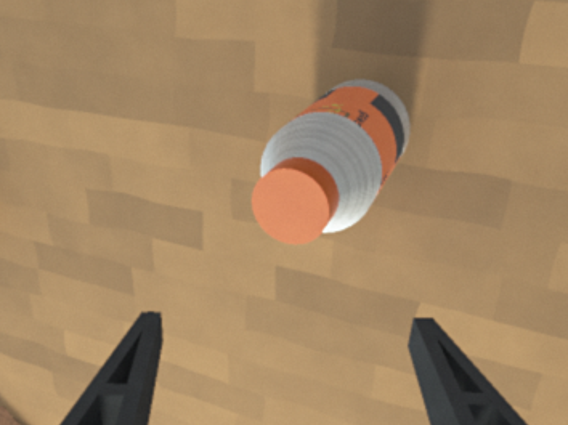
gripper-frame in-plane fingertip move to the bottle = Right 2.0cm, then up 0.6cm
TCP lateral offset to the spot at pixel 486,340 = Right 12.0cm
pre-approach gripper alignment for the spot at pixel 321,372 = Right 3.8cm, then down 17.2cm
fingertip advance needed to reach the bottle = 9.1cm
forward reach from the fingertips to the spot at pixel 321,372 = 17.0cm
